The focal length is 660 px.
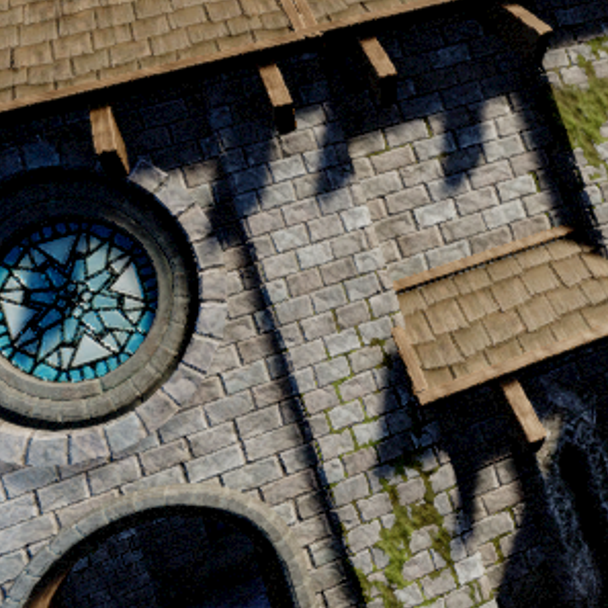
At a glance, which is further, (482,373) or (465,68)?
(465,68)

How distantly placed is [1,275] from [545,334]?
14.5ft

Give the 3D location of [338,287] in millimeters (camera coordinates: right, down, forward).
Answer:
(311, -157, 5389)

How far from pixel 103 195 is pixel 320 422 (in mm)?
2529

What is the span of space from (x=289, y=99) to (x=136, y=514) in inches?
134

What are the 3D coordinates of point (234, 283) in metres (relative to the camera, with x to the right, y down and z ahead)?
(-0.53, -0.20, 5.46)

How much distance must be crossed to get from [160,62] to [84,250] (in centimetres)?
167

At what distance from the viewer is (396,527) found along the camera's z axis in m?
5.41

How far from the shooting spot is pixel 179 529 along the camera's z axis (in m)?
11.0

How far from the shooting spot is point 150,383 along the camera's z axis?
5.53 meters

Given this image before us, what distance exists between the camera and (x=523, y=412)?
16.5 ft

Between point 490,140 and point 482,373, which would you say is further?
point 490,140

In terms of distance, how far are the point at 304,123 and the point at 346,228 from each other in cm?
95

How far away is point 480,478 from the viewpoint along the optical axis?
5.65 metres

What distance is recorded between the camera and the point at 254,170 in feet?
17.6

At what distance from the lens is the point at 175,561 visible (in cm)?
1100

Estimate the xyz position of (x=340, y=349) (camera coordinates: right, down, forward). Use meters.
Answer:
(0.33, 0.34, 5.39)

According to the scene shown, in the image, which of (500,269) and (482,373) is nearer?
(482,373)

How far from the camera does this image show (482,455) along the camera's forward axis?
565 centimetres

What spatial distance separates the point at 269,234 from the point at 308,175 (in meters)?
0.59

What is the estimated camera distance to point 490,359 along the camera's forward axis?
17.0 feet
